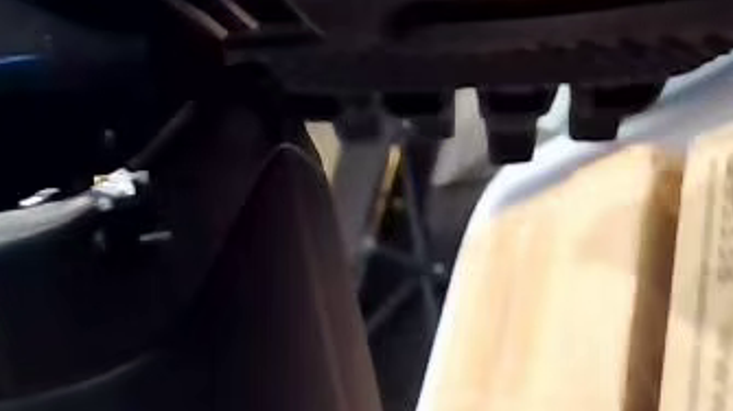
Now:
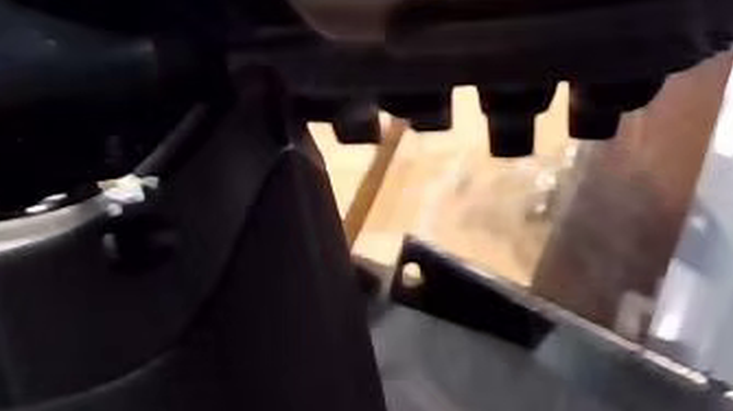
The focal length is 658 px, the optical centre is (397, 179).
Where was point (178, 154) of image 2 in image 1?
on the gripper
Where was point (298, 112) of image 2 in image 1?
on the gripper
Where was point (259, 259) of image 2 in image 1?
on the gripper
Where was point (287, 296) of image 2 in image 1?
on the gripper
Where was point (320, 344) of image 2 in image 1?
on the gripper
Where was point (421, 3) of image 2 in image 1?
on the gripper
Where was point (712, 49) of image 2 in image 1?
on the gripper
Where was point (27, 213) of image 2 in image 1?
on the gripper
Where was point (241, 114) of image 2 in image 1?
on the gripper
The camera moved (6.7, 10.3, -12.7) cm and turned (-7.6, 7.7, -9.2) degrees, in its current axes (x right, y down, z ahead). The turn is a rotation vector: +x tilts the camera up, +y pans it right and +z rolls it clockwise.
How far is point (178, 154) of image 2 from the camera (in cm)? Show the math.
In image 1: it moves with the camera, so can't triangulate
Depth: about 5.6 cm
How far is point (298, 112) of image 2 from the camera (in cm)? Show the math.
In image 1: it moves with the camera, so can't triangulate
Depth: about 8.0 cm
